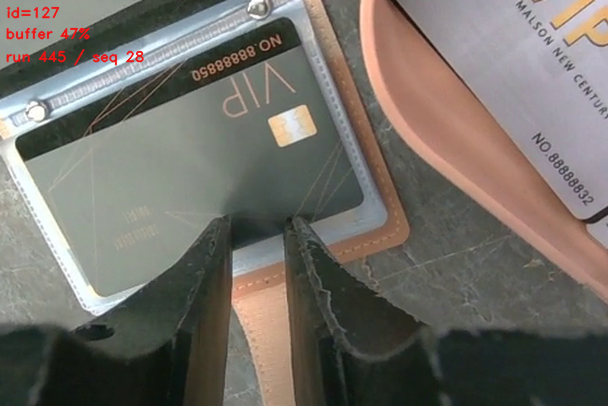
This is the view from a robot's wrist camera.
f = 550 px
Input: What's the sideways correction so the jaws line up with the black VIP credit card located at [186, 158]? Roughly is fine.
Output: 0.02 metres to the left
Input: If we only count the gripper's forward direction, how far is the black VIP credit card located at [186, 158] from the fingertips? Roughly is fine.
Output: 0.02 metres
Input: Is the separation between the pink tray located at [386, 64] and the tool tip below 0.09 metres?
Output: Yes
